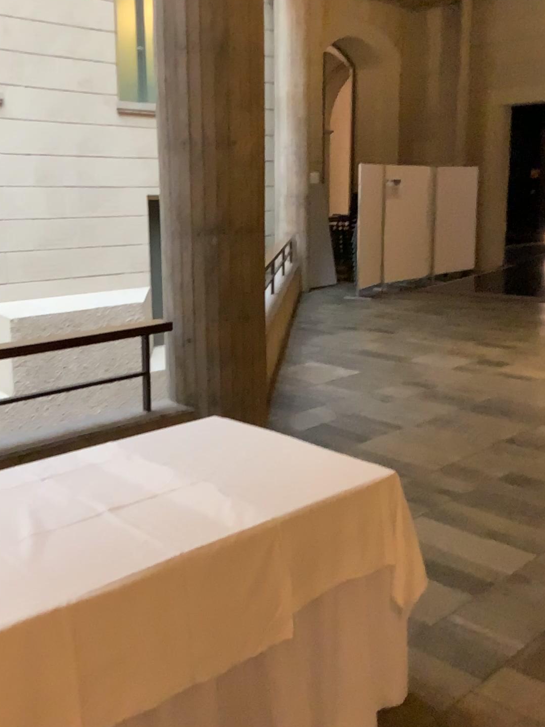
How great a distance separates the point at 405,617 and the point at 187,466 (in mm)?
1011

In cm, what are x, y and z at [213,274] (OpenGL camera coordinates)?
(-29, 43, -388)

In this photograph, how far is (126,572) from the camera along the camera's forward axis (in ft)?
5.93

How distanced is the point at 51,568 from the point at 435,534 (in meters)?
2.34

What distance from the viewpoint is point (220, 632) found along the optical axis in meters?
1.97

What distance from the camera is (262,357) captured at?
14.4ft

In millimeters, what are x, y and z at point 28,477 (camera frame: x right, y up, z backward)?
(-731, -343, -2404)

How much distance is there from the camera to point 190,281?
391 centimetres

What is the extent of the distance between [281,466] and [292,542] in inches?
15.7

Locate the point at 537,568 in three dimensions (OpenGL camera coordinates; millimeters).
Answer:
(1115, -860, -3437)

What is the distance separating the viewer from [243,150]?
376cm

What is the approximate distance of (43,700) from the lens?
5.35 feet

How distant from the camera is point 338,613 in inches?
89.8

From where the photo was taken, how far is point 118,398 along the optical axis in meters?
3.88

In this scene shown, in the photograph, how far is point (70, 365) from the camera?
3651mm
